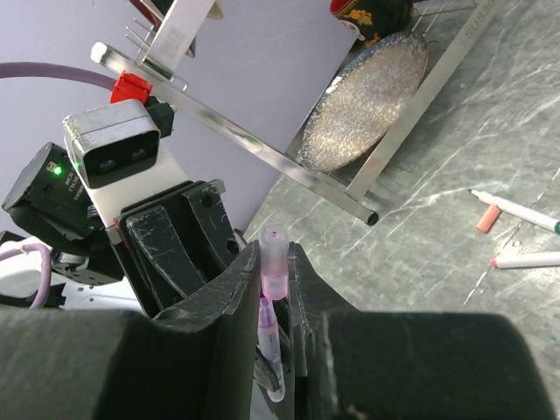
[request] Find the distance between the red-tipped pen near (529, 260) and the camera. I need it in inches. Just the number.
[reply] 13.3
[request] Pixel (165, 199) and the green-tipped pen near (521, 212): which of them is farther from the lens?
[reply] green-tipped pen near (521, 212)
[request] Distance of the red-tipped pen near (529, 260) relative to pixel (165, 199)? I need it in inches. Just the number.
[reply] 13.6
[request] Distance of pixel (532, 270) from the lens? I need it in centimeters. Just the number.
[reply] 33.8
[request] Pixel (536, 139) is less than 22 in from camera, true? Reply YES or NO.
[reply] YES
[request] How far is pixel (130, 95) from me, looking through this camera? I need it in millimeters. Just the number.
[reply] 197
